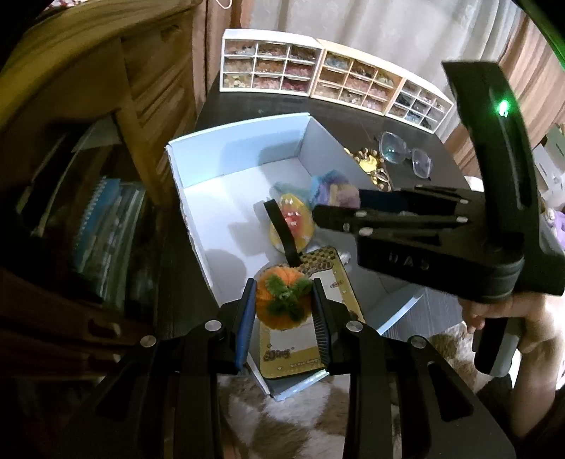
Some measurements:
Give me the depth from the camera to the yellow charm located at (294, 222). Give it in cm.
18.6 cm
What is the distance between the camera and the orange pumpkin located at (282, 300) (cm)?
10.8 cm
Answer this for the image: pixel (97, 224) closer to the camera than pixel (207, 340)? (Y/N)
N
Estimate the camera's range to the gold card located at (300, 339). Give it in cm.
12.4 cm
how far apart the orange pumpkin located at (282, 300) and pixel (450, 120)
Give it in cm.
128.4 cm
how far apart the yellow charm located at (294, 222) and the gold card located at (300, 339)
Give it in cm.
9.7 cm
